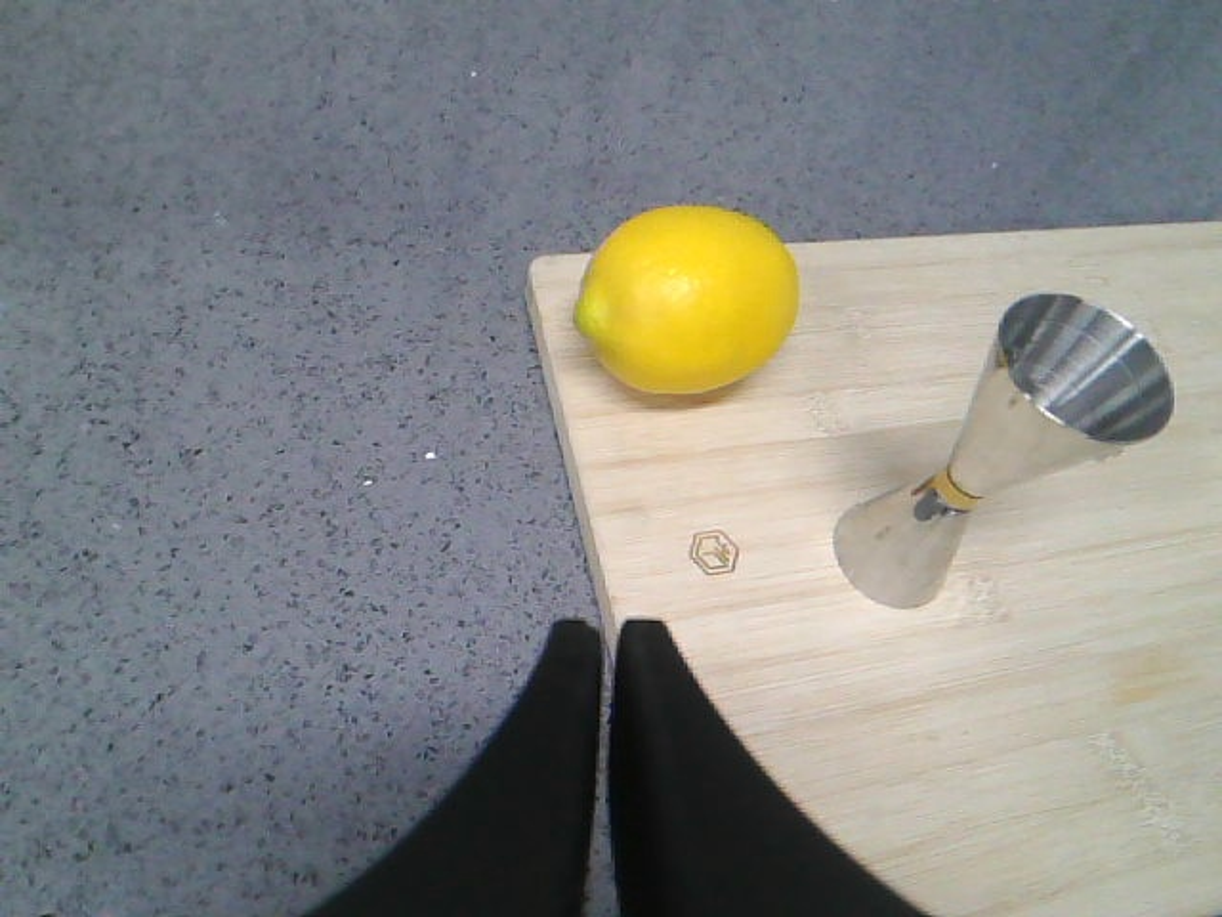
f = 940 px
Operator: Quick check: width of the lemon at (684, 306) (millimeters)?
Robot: ~78 mm
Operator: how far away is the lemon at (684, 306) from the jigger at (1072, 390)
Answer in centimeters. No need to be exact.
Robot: ~12 cm
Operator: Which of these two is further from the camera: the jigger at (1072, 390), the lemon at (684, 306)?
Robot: the lemon
